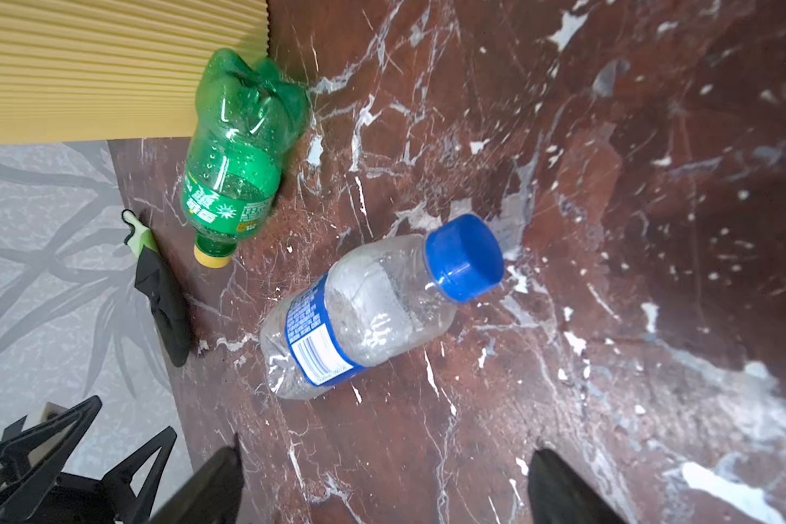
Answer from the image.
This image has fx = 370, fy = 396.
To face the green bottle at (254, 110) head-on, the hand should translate sixty-eight millimetres left and sixty-four millimetres up.
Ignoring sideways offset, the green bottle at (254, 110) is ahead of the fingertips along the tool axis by one hundred fifty-seven millimetres.
